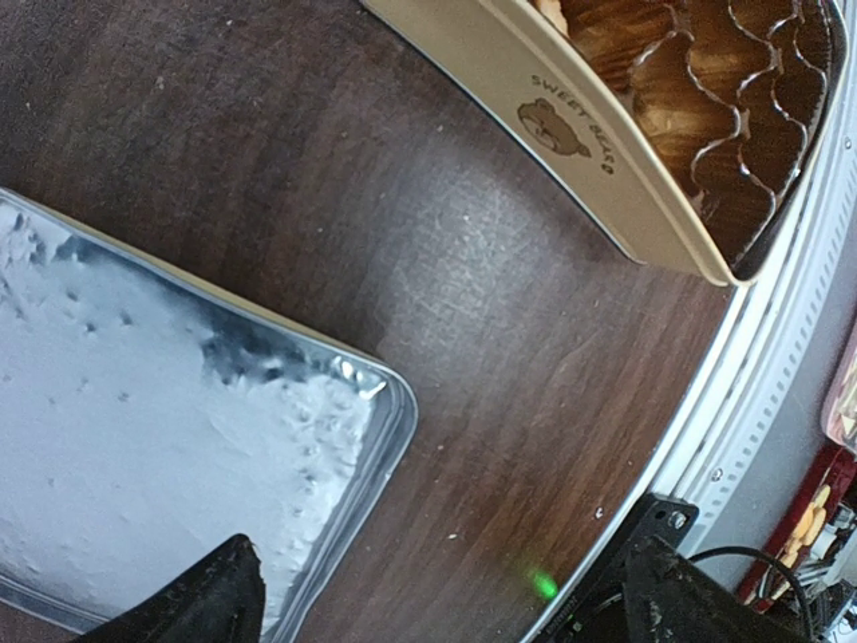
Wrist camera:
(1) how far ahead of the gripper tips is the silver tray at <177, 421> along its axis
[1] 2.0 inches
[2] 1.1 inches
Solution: 1
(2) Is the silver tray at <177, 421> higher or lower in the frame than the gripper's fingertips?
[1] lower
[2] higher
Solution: 2
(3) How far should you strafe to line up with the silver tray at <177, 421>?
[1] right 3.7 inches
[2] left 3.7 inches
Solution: 2
